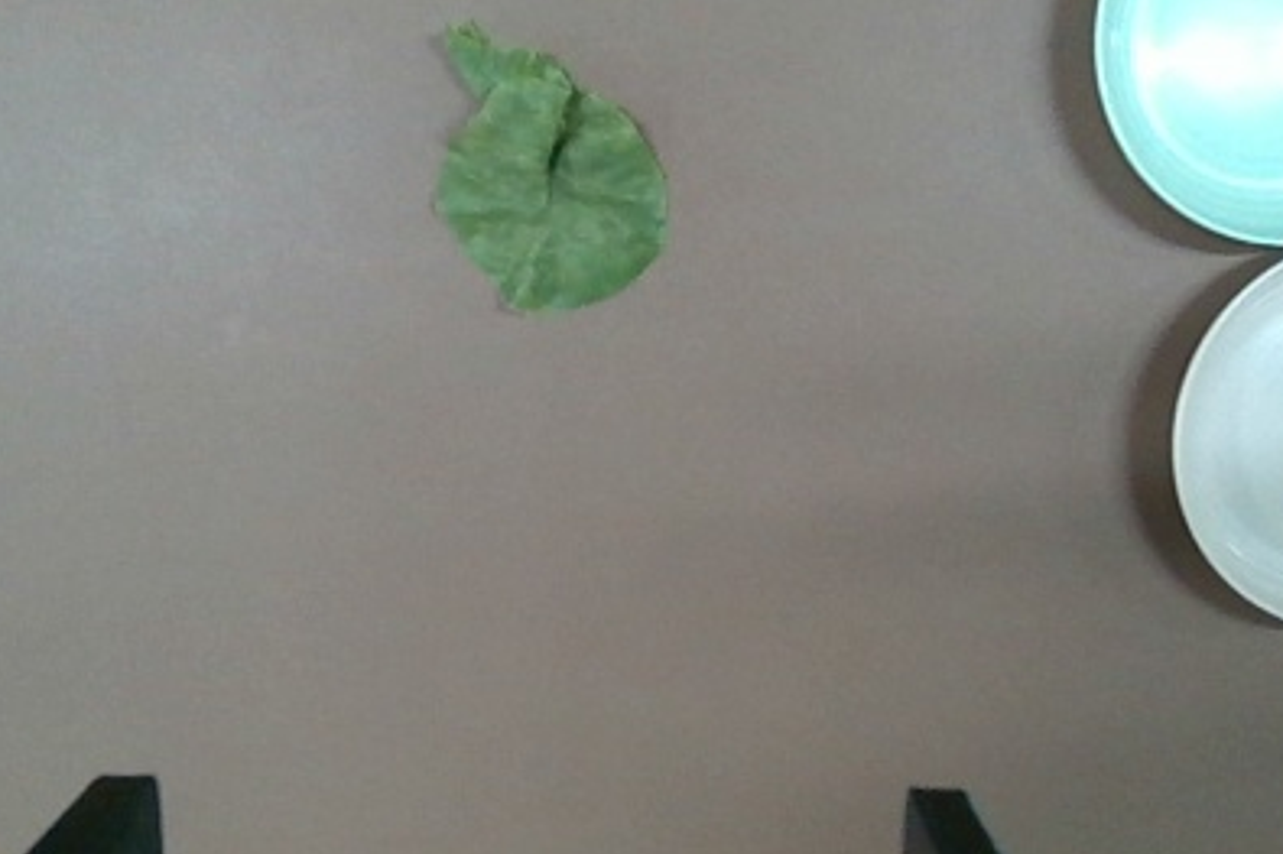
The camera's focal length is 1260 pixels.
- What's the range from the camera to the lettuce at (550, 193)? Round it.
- I'd say 61 centimeters.
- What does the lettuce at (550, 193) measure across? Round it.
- I'd put it at 11 centimeters.
